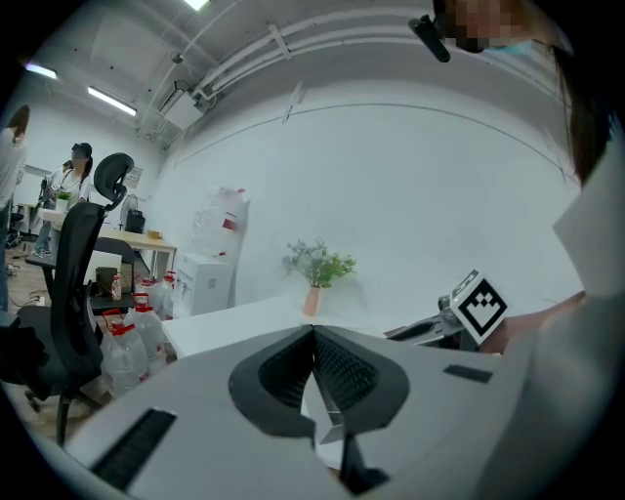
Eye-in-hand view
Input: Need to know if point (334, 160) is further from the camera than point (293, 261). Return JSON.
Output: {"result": true}
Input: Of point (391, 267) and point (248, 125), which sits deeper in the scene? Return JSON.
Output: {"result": "point (248, 125)"}
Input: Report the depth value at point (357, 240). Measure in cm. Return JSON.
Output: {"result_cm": 72.3}
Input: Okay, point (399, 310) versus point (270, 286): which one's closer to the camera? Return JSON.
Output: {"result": "point (399, 310)"}
